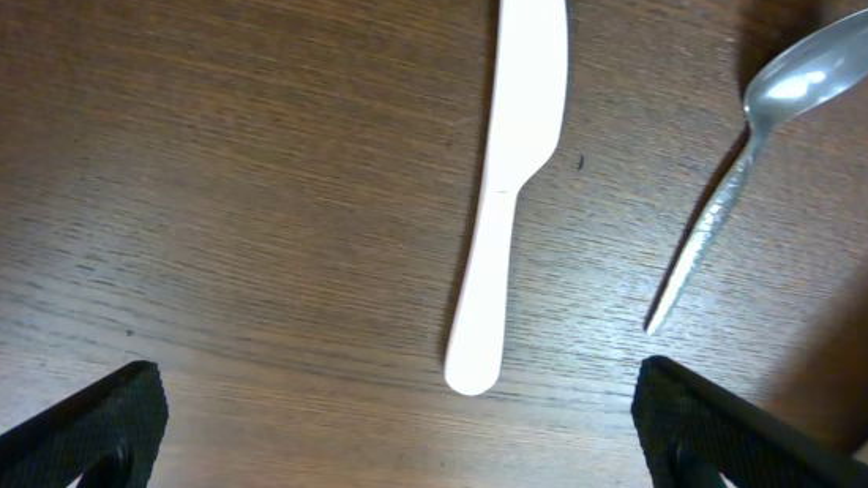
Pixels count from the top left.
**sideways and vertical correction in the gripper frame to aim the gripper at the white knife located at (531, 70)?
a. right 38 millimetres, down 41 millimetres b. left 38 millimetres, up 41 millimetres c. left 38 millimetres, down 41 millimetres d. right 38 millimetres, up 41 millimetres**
d

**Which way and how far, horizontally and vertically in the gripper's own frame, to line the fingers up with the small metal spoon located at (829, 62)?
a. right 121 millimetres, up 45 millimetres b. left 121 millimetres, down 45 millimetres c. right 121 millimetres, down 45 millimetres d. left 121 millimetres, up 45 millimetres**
a

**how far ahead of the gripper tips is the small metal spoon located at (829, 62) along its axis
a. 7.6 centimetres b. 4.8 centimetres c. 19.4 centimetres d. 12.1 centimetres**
a

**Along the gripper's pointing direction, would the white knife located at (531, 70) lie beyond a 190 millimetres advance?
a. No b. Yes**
a

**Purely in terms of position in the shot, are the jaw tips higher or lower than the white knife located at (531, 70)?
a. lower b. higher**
a

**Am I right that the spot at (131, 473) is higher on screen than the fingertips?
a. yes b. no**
b

